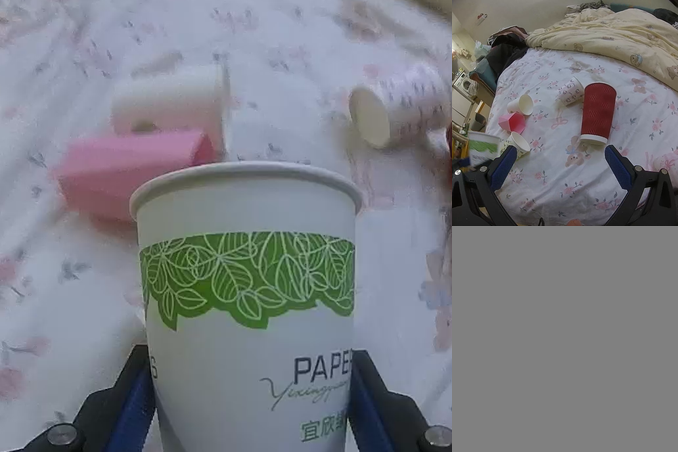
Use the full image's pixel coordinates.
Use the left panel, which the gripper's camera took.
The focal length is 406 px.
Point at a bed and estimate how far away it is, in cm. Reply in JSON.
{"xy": [37, 254], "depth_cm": 25.5}
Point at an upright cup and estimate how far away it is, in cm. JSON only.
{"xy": [251, 333], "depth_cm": 8.6}
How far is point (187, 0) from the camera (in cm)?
40.0
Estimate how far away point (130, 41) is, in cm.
36.3
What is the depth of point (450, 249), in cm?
29.0
